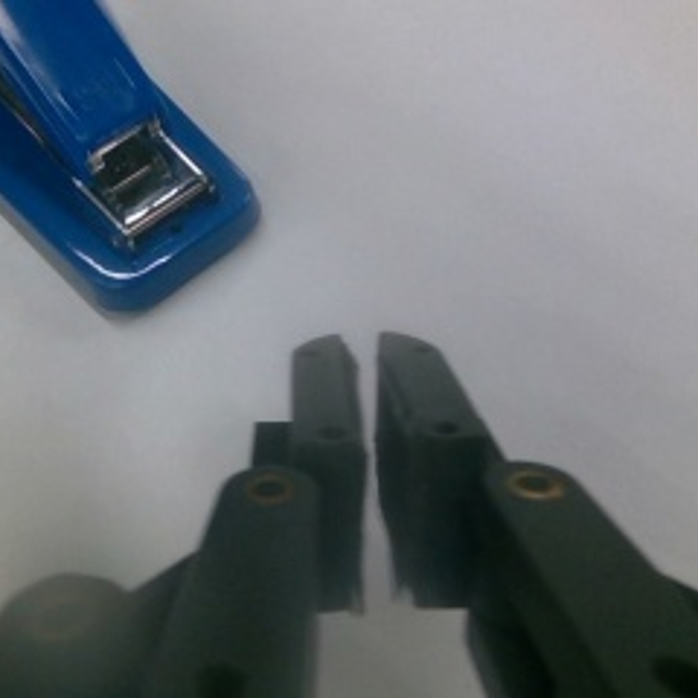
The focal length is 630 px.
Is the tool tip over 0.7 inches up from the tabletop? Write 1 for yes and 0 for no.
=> 1.
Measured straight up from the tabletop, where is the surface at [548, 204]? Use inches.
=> Around 0.0 inches.
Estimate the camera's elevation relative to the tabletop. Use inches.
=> Around 5.5 inches.
